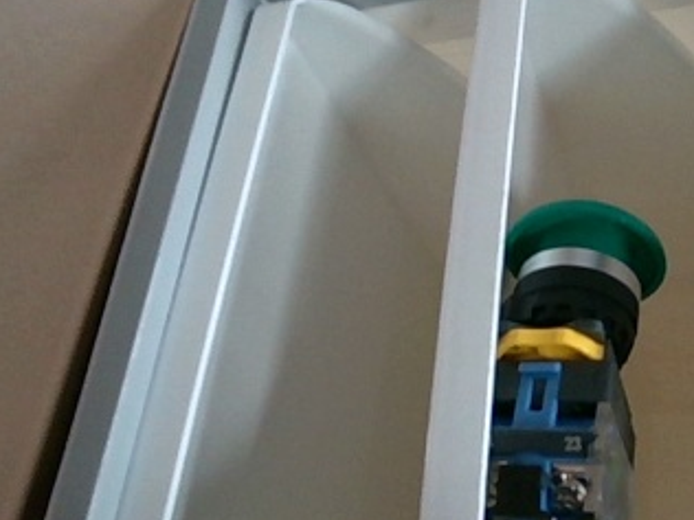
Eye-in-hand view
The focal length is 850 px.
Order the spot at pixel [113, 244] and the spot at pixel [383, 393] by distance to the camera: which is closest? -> the spot at pixel [113, 244]
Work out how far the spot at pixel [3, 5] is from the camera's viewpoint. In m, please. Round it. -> 0.19 m
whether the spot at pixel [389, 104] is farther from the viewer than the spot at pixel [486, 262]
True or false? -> true
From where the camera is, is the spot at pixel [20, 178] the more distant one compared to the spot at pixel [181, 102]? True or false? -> false
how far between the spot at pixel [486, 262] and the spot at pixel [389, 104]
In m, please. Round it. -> 0.10 m
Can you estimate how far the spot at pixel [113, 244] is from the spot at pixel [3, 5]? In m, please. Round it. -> 0.05 m
